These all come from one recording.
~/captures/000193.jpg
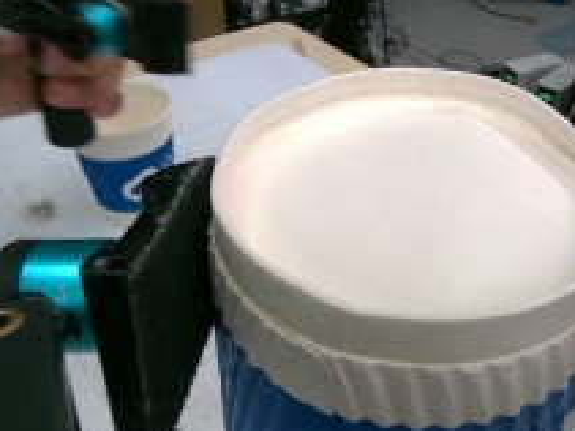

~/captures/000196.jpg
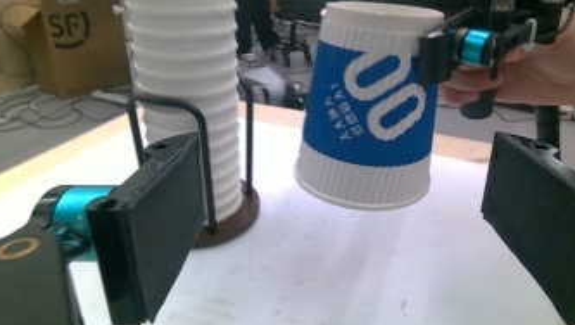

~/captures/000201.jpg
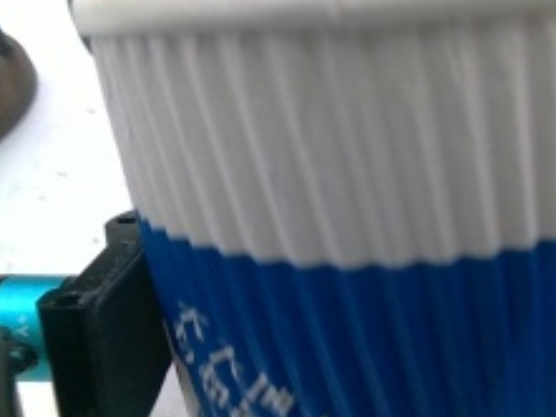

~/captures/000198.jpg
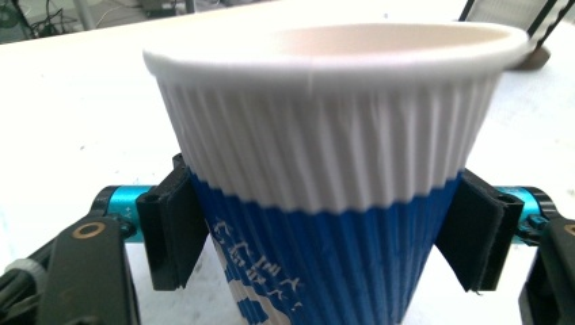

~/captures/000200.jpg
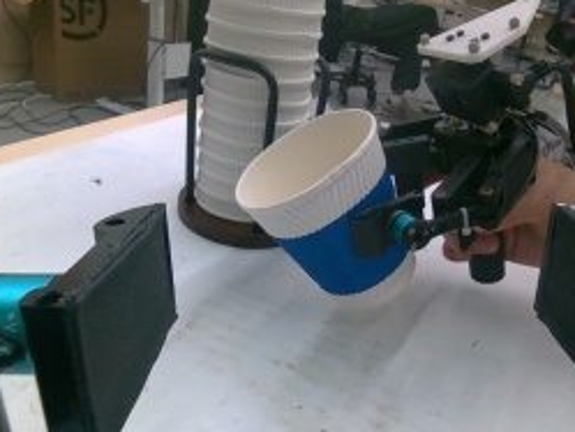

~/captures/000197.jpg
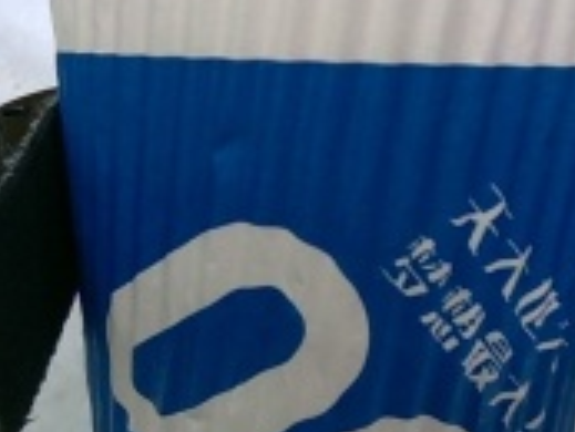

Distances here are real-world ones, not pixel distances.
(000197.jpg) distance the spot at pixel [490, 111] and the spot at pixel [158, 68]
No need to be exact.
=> About 3cm, straight-line.
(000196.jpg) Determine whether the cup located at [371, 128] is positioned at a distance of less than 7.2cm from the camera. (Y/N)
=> N.
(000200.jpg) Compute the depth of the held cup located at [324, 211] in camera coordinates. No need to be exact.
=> That's 24cm.
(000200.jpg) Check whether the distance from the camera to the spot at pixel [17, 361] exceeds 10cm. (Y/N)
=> N.
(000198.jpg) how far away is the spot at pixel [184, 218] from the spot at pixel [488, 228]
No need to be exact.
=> I get 8cm.
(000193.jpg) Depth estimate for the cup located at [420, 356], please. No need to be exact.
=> 7cm from the camera.
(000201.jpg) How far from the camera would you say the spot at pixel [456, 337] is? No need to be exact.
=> Estimated at 6cm.
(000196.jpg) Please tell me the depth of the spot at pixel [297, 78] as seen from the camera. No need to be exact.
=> I'd say 276cm.
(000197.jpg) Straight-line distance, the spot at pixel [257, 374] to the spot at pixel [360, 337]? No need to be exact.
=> That's roughly 1cm.
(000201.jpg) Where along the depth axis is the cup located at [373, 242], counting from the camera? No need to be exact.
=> Roughly 5cm.
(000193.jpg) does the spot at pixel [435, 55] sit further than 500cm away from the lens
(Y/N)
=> N.
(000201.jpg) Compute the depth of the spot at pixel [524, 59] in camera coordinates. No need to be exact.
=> The spot at pixel [524, 59] sits about 5cm away.
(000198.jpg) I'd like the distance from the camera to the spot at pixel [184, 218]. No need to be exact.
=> It's about 8cm away.
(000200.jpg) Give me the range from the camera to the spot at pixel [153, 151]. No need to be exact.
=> About 49cm.
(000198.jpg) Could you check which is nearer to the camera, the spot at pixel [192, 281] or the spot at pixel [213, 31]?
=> It looks like the spot at pixel [192, 281] is nearer.
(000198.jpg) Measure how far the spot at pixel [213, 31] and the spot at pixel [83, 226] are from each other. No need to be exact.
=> About 27cm apart.
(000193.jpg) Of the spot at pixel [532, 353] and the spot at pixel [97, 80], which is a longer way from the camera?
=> The spot at pixel [97, 80] is further.
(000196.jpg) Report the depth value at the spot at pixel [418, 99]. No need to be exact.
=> It's roughly 17cm from the lens.
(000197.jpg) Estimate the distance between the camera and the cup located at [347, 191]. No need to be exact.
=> The camera is 6cm from the cup located at [347, 191].
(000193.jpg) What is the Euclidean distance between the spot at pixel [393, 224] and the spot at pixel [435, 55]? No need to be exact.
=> 232cm
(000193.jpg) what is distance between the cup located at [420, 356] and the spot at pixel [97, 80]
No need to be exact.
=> Best guess: 25cm.
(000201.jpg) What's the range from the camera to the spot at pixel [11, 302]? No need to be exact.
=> Roughly 8cm.
